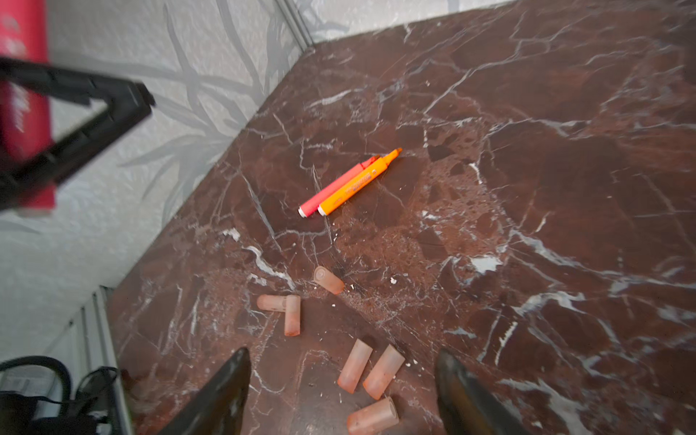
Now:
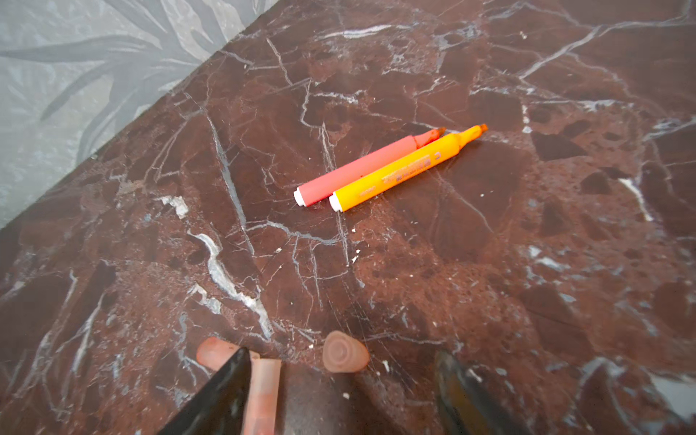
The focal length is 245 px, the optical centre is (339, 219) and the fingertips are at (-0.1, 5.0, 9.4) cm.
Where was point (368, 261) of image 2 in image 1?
[341, 238]
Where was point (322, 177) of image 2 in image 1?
[313, 197]
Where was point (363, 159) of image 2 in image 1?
[335, 182]
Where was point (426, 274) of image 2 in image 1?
[371, 238]
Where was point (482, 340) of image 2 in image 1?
[397, 263]
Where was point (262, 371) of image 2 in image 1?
[290, 301]
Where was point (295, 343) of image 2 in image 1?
[307, 288]
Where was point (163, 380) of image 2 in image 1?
[241, 324]
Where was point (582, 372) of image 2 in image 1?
[441, 265]
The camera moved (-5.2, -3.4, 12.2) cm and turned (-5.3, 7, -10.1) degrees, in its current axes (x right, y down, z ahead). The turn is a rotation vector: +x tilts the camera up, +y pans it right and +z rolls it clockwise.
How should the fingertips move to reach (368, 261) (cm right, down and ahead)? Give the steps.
In image 1: (341, 238)
Lens distortion: small
With the camera's turn undone = (341, 238) rotated by (5.3, -7, 10.1) degrees = (310, 213)
Shift in x = 310 - 368 = -58 px
Pixels from centre = 310 - 339 = -29 px
Depth = (focal length × move right - pixels from centre × move ahead) / shift = (245 × (-5.2) - (-29) × 12.2) / (-58) = (-1274 - (-353.8)) / (-58) = -920.2 / (-58) = 15.9 cm
Right of the camera ≈ 1.9 cm
Down from the camera ≈ 2.5 cm
From the fingertips = (right, down, depth) - fingertips = (1.9, 2.5, 15.9) - (-0.1, 5.0, 9.4) = (2.0, -2.5, 6.5) cm
Would the fingertips close on that exact spot? no
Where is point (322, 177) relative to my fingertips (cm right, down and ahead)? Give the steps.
In image 1: (313, 197)
Lens distortion: small
With the camera's turn undone = (313, 197) rotated by (5.3, -7, 10.1) degrees = (288, 166)
Shift in x = 288 - 322 = -34 px
Pixels from centre = 288 - 339 = -51 px
Depth = (focal length × move right - pixels from centre × move ahead) / shift = (245 × (-5.2) - (-51) × 12.2) / (-34) = (-1274 - (-622.2)) / (-34) = -651.8 / (-34) = 19.2 cm
Right of the camera ≈ -1.3 cm
Down from the camera ≈ -3.1 cm
From the fingertips = (right, down, depth) - fingertips = (-1.3, -3.1, 19.2) - (-0.1, 5.0, 9.4) = (-1.2, -8.1, 9.8) cm
Would the fingertips close on that exact spot? no
